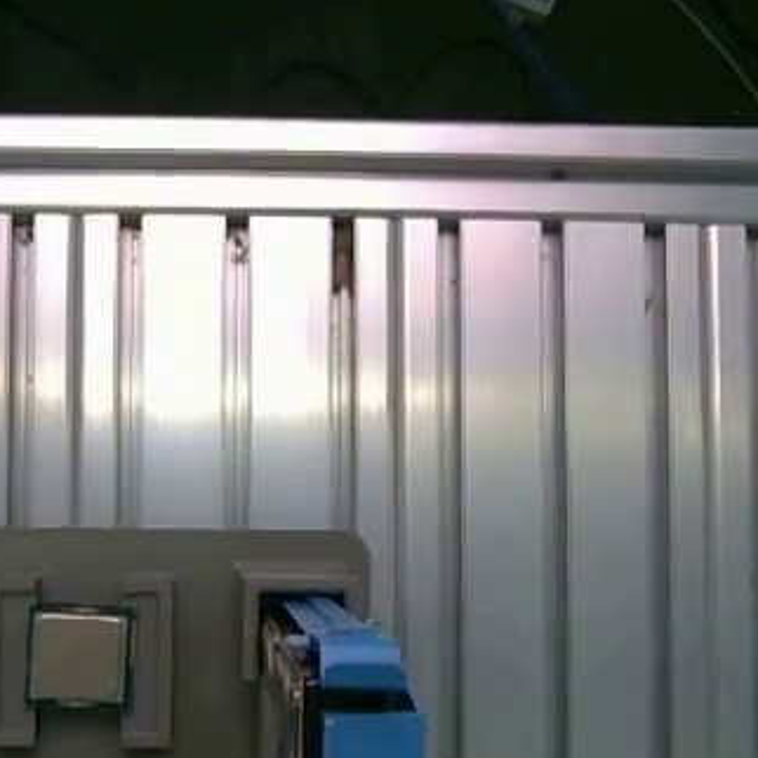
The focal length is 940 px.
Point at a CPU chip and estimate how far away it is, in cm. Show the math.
Position in the image: (78, 657)
Endpoints: (78, 608), (78, 705)
Size in the image = 705 - 608 = 97 px
True size: about 3.3 cm
Distance = focal length * true size / size in the image = 940 * 3.3 / 97 = 32.0 cm
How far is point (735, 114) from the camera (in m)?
1.229
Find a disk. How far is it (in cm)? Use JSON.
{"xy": [356, 716], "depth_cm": 18.6}
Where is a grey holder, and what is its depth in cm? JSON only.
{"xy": [203, 563], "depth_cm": 33.6}
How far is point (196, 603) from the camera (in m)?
0.335
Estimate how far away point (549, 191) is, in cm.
35.5
